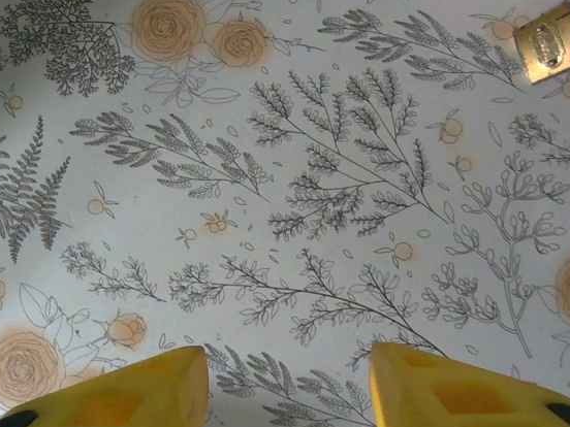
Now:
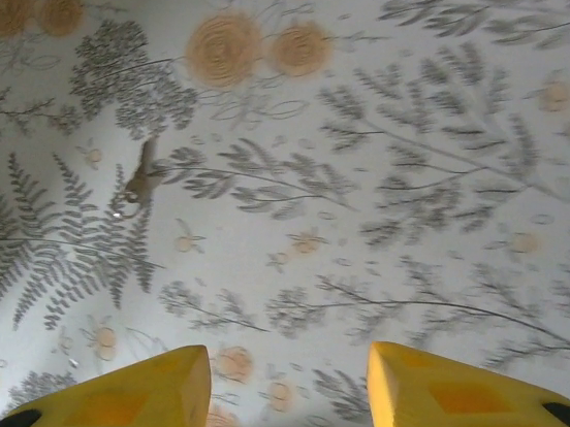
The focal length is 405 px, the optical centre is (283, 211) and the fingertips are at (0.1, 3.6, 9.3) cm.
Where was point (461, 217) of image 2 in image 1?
[358, 221]
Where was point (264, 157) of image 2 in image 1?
[191, 136]
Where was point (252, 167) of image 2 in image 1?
[177, 144]
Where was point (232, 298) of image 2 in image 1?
[137, 266]
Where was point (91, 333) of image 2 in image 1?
out of view
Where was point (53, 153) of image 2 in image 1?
out of view
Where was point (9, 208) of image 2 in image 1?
out of view
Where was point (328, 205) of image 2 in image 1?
[243, 192]
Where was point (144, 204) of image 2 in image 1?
[61, 161]
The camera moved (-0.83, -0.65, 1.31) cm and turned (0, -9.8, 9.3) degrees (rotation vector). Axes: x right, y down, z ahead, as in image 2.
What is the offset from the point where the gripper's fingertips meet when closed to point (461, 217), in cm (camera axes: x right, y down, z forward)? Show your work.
Match in image 1: (358, 221)
Lens distortion: small
With the camera's turn undone = (358, 221) rotated by (0, 9.8, -9.3) degrees = (433, 203)
Disparity in x = 433 − 461 = -28 px
Pixels from centre = 433 − 283 = 150 px
Depth = (focal length × move right − pixels from centre × move ahead) ÷ disparity = (405 × (-0.83) − 150 × 1.31) ÷ (-28) = (-336.15 − 196.5) ÷ (-28) = -532.65 ÷ (-28) = 19.0 cm
Right of the camera = (x − centre x) × depth ÷ focal length = (461 − 283) × 19.0 ÷ 405 = 8.4 cm
Down from the camera = (y − centre y) × depth ÷ focal length = (217 − 211) × 19.0 ÷ 405 = 0.3 cm
Offset = (right, down, depth) − fingertips = (8.4, 0.3, 19.0) − (0.1, 3.6, 9.3) = (8.3, -3.3, 9.7) cm
Between the fingers? no
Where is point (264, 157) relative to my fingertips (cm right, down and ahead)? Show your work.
Match in image 1: (191, 136)
Lens distortion: small, but the shift is too small to rely on once the turn is undone
Depth ≈ 20.4 cm
Right of the camera = (x − centre x) × depth ÷ focal length = (264 − 283) × 20.4 ÷ 405 = -1.0 cm
Down from the camera = (y − centre y) × depth ÷ focal length = (157 − 211) × 20.4 ÷ 405 = -2.7 cm
Offset = (right, down, depth) − fingertips = (-1.0, -2.7, 20.4) − (0.1, 3.6, 9.3) = (-1.1, -6.3, 11.1) cm
Between the fingers? no
